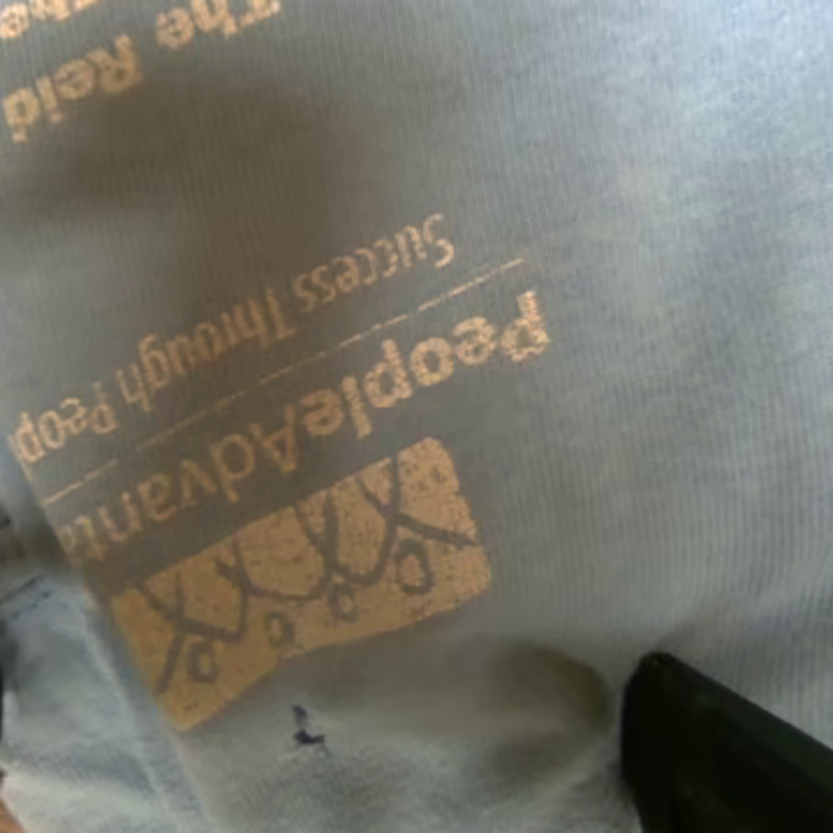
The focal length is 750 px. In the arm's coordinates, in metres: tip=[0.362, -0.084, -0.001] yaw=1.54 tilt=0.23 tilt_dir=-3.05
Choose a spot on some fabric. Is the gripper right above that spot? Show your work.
Fabric: at (487, 366)
Going straight down, the gripper lands at: (312, 660)
Gap right in the picture ≈ 0.021 m
Gap up in the picture ≈ 0.040 m
Picture right, in the arm's axes = (cos(yaw), sin(yaw)) = (cos(1.54), sin(1.54)) = (0.031, 1.000)
Picture up, in the arm's axes = (-sin(yaw), cos(yaw)) = (-1.000, 0.031)
Move = gap right × picture right + gap up × picture up = 0.021 × (0.031, 1.000) + 0.040 × (-1.000, 0.031) = (-0.039, 0.022) m
Target = tip + move = (0.362, -0.084) + (-0.039, 0.022) = (0.323, -0.062) m
Distance to move = √((-0.039)² + 0.022²) = 0.045 m
Lined up (within 0.02 m)? 0.045 ≥ 0.02, so no
